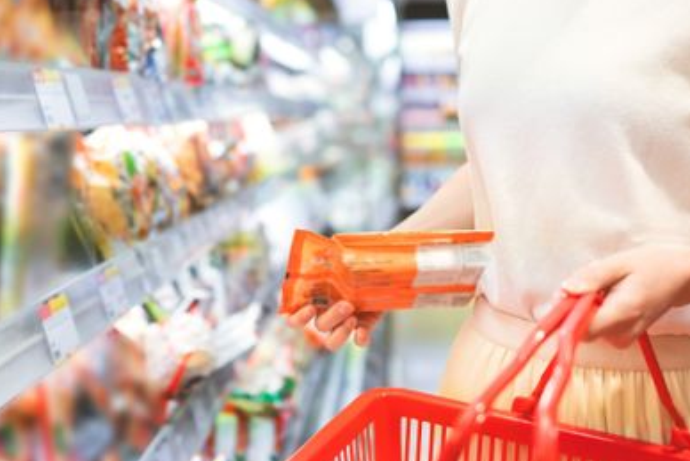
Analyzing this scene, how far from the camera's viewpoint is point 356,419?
103 centimetres

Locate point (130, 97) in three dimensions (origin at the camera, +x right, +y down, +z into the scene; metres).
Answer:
(-0.37, -0.23, 1.55)

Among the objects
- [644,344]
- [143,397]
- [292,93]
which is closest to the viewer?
[644,344]

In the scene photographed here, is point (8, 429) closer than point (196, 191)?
Yes

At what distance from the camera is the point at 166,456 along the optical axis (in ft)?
5.07

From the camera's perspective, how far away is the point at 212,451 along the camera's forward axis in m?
2.22

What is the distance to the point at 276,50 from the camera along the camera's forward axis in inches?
135

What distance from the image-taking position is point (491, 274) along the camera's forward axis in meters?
1.09

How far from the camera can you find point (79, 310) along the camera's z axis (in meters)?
1.28

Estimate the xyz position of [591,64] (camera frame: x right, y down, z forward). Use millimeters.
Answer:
(265, -178, 996)

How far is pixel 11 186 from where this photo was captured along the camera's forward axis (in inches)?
48.3

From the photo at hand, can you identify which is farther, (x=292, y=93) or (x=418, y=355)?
(x=418, y=355)

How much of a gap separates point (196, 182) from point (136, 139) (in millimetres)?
313

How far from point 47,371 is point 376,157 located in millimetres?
5844

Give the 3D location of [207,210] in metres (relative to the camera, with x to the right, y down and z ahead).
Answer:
(-0.34, -0.05, 2.19)

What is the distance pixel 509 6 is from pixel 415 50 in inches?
215

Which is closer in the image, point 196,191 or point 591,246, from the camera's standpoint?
point 591,246

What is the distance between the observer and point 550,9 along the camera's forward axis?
3.47ft

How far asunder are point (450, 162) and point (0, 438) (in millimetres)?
5585

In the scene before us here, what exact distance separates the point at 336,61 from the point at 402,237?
173 inches

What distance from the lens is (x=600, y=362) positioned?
1.05 metres

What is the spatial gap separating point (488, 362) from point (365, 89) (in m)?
5.11

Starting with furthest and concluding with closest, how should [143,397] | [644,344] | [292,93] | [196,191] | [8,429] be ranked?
[292,93] → [196,191] → [143,397] → [8,429] → [644,344]
